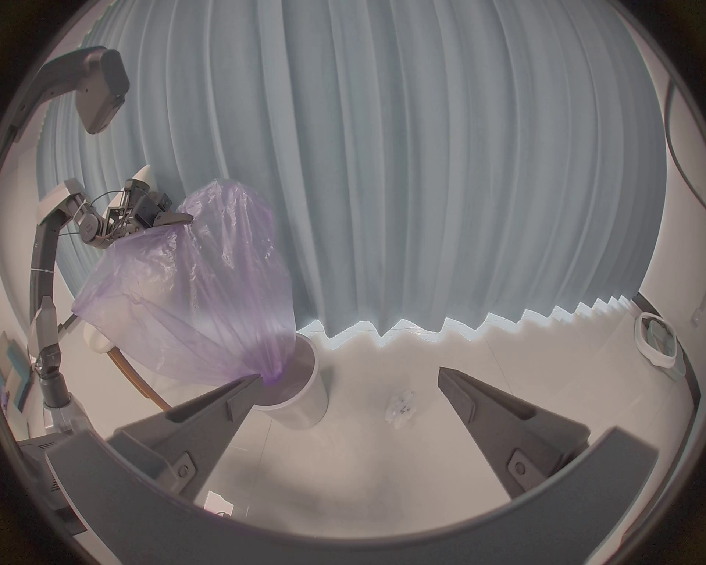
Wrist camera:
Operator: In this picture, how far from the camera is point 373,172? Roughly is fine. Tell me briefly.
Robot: Point 373,172 lies at roughly 46 cm from the camera.
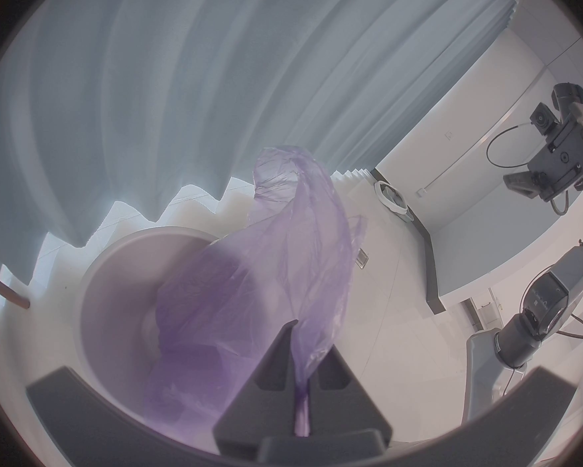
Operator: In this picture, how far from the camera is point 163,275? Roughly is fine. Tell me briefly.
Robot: Point 163,275 lies at roughly 26 cm from the camera.
